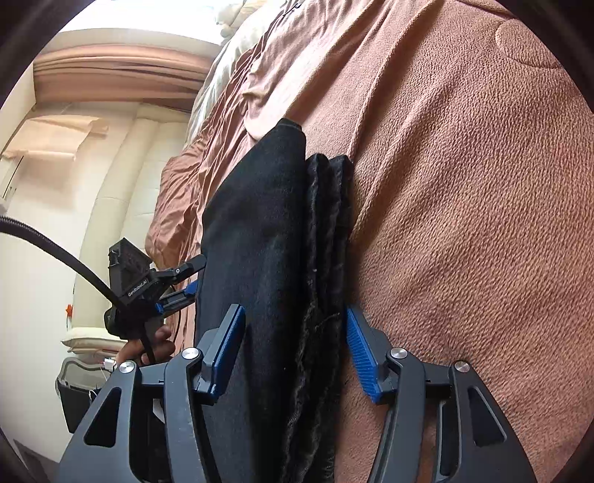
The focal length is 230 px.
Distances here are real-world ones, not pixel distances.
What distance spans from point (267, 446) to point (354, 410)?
0.150 ft

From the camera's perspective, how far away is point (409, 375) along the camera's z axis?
0.190ft

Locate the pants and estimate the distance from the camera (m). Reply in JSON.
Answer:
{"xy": [260, 242], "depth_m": 0.122}

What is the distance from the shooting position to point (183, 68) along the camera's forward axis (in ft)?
4.046

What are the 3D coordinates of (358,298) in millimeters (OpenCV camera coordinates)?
(32, 24, 118)

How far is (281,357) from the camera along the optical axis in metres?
0.096

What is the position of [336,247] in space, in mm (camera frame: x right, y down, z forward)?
(20, -2, 117)

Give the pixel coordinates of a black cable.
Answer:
[59, 253]

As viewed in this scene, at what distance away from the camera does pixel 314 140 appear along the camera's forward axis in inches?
7.27

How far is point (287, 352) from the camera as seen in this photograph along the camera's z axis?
97mm

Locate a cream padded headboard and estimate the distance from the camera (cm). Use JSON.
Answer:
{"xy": [123, 193], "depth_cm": 120.9}

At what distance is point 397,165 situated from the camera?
10.9cm

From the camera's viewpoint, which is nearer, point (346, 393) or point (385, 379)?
point (385, 379)

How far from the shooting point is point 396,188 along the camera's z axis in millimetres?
110

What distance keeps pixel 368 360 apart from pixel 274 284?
5.3cm

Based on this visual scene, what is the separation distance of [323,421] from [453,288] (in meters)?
0.086

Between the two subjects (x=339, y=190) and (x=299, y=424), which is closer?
(x=299, y=424)

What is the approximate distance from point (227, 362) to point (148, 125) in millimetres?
2212

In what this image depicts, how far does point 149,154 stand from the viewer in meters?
1.434

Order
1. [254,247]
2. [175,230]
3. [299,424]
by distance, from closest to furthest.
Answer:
[299,424]
[254,247]
[175,230]
